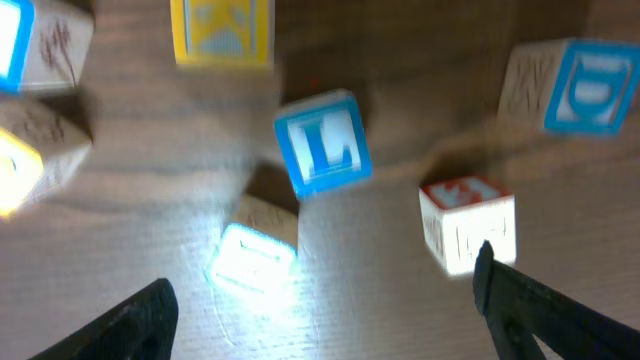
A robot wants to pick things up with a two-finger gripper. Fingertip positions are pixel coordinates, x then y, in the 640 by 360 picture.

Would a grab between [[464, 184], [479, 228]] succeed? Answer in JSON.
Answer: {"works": false, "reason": "too_narrow"}

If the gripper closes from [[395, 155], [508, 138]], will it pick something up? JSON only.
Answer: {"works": false, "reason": "misses"}

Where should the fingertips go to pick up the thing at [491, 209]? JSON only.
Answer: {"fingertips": [[390, 218], [515, 201]]}

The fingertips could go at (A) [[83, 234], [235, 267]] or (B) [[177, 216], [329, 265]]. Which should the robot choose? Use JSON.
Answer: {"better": "B", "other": "finger_hits_object"}

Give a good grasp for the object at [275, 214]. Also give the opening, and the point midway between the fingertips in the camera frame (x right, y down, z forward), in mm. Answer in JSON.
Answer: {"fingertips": [[203, 214], [310, 256]], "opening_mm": 53, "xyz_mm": [-27, 27, 151]}

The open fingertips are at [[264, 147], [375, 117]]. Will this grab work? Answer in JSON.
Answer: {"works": true}

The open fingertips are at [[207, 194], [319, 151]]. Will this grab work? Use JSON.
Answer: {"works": false, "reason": "finger_hits_object"}

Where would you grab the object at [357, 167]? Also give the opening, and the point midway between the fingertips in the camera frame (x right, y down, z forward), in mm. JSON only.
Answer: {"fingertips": [[260, 154], [379, 116]], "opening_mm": 53, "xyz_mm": [1, -18, 138]}

